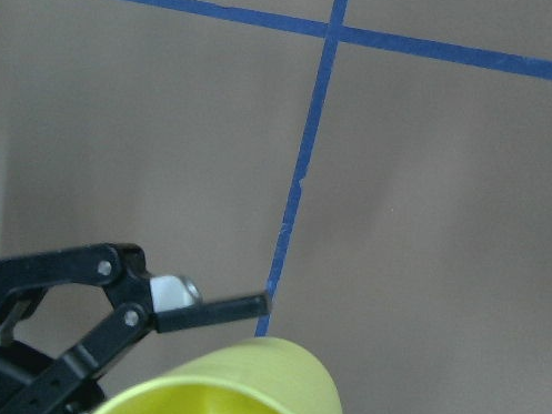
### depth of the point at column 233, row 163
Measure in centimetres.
39.2 centimetres.

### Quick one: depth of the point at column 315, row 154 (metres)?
0.356 metres.

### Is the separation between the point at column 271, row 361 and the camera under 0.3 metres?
Yes.

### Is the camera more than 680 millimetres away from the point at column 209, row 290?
No.

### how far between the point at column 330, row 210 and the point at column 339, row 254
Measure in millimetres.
31 millimetres.

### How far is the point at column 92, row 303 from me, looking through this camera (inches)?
19.3 inches.

